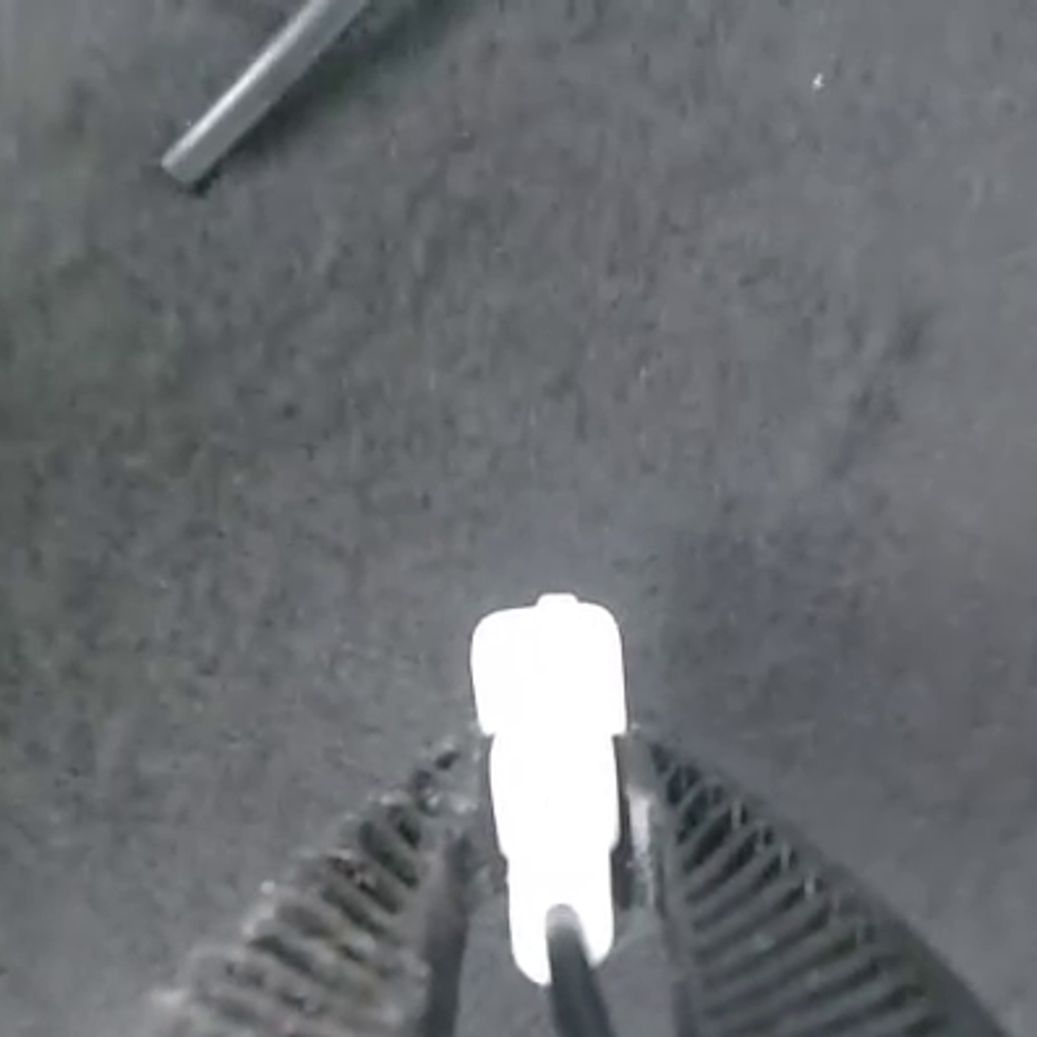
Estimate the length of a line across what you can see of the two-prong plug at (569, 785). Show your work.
Real size ≈ 1.3 cm
Edge pixels: (492, 794), (617, 780)
Size in pixels = √((617 - 492)² + (794 - 780)²) = 126 px
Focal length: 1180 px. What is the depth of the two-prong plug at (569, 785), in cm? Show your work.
Distance from the camera = focal length · real size / size in pixels = 1180 · 1.3 / 126 = 12.2 cm
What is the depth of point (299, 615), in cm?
14.9
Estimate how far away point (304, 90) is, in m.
0.136
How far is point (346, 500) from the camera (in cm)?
14.6
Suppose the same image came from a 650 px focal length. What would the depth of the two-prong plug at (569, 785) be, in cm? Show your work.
Distance from the camera = focal length · real size / size in pixels = 650 · 1.3 / 126 = 6.7 cm
